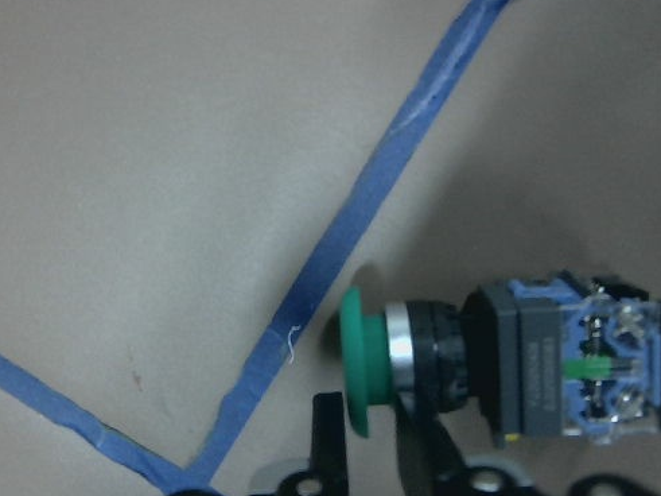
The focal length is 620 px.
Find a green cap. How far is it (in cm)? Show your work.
Location: (364, 333)
Edge pixels: (343, 363), (389, 358)
Size in pixels = √((389 - 343)² + (363 - 358)²) = 46 px
Physical size ≈ 1.3 cm
Distance from the camera = focal length × physical size / size in pixels = 620 × 1.3 / 46 = 17.5 cm
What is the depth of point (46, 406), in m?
0.242
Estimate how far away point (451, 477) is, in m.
0.115
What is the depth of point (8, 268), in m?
0.238
